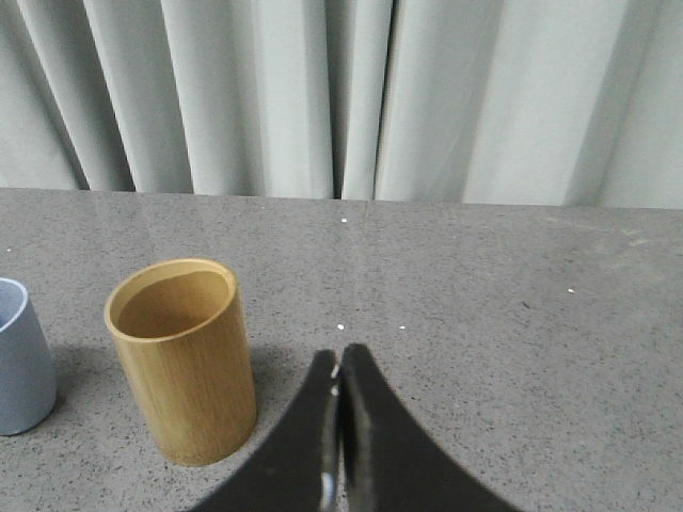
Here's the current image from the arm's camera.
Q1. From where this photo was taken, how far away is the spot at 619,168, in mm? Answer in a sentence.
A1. The distance from the camera to the spot at 619,168 is 659 millimeters.

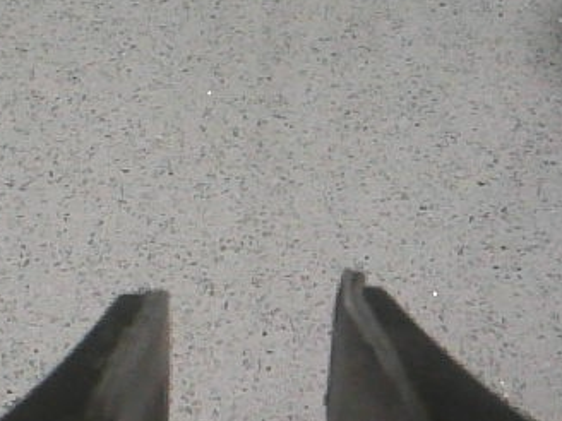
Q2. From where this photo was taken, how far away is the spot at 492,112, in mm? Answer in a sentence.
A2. The distance from the camera to the spot at 492,112 is 417 millimeters.

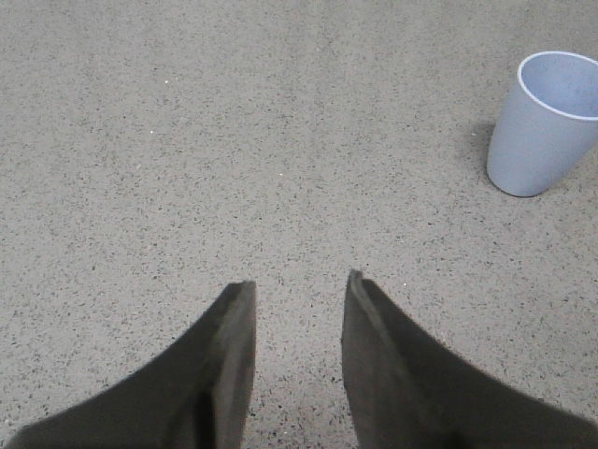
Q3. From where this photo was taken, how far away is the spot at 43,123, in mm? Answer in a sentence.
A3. The distance from the camera to the spot at 43,123 is 448 millimeters.

